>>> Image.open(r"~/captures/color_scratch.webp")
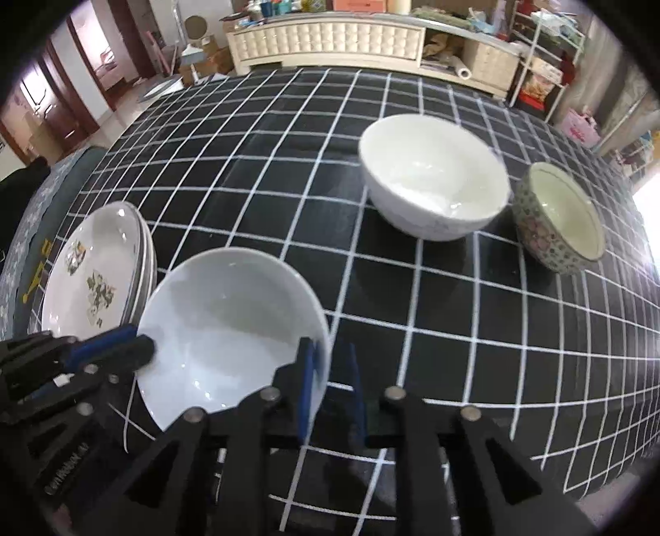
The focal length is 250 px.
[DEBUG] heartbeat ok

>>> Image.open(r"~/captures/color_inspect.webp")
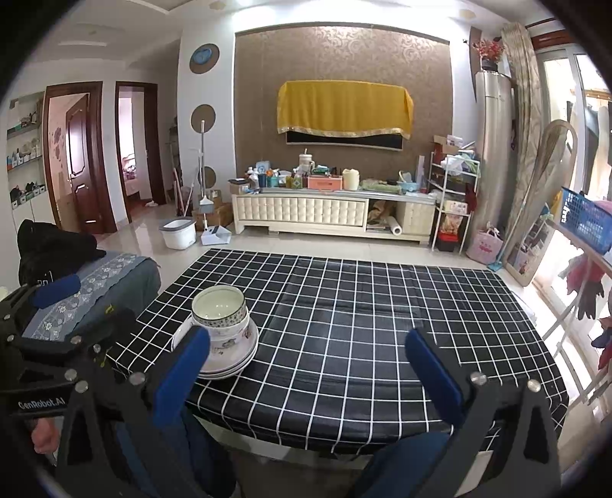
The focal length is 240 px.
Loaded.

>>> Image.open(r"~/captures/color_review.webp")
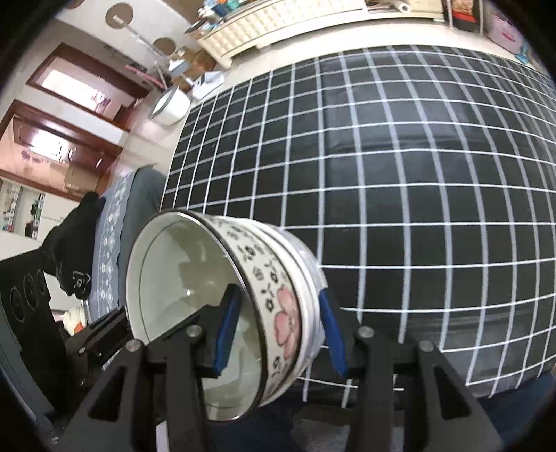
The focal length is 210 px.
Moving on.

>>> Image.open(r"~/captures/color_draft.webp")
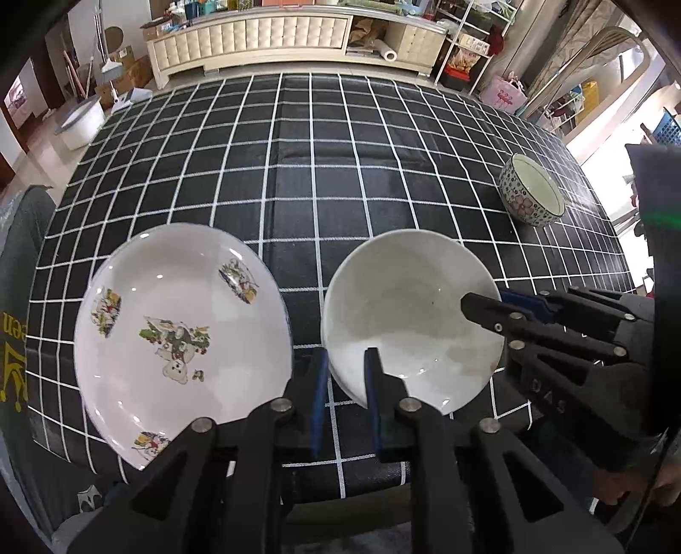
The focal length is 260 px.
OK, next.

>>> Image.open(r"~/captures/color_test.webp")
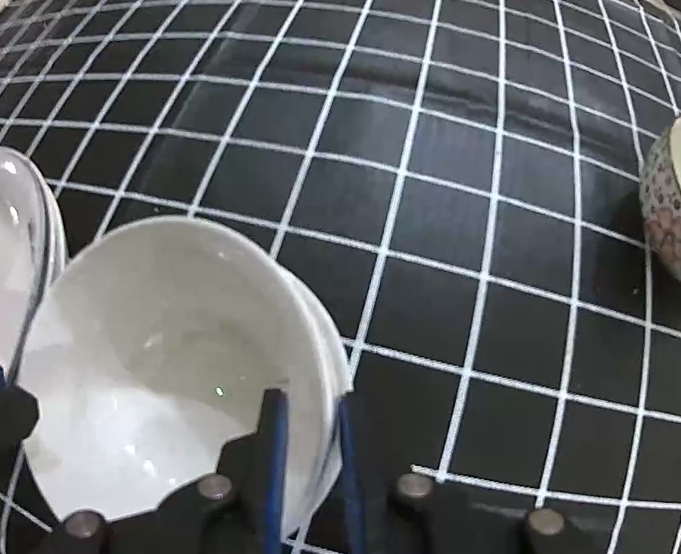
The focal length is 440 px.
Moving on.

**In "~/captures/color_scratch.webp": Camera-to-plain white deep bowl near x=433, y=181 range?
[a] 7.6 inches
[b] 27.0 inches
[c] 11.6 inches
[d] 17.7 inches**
[a]

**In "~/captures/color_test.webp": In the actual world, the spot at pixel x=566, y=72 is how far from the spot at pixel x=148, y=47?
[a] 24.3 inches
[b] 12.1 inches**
[b]

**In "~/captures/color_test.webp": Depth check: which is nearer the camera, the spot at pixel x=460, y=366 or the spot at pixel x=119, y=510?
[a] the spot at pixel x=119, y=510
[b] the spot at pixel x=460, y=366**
[a]

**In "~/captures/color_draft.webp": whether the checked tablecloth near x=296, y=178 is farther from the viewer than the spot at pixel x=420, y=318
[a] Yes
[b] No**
[a]

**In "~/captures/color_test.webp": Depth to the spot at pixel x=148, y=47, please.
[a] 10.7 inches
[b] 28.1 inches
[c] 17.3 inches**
[a]

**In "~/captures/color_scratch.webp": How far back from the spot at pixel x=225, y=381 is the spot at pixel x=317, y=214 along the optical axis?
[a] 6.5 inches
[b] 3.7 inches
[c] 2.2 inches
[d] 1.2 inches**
[c]

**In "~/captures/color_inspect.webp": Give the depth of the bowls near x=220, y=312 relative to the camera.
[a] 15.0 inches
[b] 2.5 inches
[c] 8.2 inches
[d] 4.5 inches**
[a]

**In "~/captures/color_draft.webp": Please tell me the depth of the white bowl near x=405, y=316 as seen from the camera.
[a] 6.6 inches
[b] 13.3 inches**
[a]

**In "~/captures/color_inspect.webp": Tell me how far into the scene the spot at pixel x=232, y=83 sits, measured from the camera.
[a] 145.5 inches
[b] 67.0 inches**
[b]

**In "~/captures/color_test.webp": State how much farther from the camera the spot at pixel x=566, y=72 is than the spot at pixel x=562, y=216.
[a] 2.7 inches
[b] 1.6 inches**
[b]

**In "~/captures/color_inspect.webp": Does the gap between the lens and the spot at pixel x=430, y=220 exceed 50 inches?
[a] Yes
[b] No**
[a]

